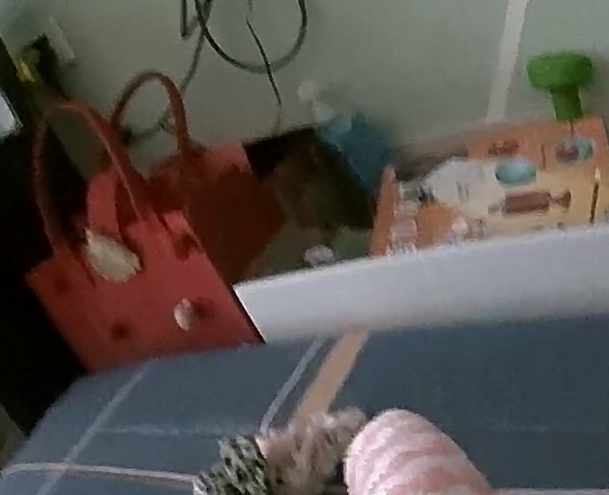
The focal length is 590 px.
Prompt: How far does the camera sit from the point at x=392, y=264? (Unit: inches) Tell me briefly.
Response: The distance between the lens and the point at x=392, y=264 is 18 inches.

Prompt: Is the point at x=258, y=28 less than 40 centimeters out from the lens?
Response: nope

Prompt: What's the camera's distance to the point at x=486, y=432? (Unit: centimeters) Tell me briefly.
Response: From where the picture was taken, the point at x=486, y=432 is about 30 centimeters away.

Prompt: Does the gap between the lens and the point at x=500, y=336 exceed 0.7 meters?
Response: nope

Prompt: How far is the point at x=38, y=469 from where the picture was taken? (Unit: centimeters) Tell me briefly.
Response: The distance from the camera to the point at x=38, y=469 is 48 centimeters.

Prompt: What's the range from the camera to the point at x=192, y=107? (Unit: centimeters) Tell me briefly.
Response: The camera sees the point at x=192, y=107 at a depth of 82 centimeters.

